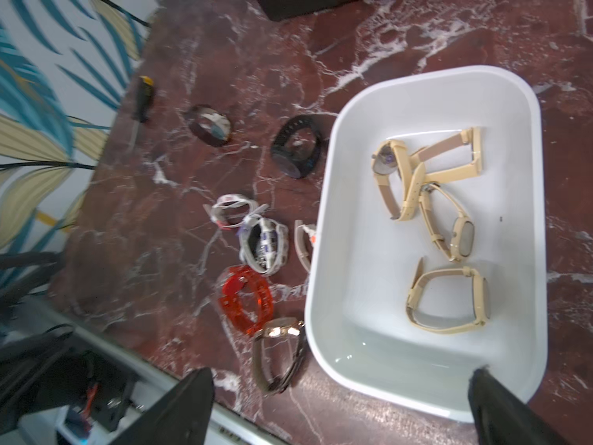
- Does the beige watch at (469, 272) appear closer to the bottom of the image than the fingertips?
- No.
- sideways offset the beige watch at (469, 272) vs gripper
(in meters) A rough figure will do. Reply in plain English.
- The lateral move that lines the hand up with the beige watch at (469, 272) is 0.11 meters right.
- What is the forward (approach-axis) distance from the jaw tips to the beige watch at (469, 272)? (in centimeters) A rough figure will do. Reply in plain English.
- In the pointing direction, the distance still to close between the jaws and the beige watch at (469, 272) is 12 centimeters.
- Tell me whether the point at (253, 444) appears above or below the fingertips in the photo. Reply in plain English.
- In the photo, the point at (253, 444) is below the fingertips.
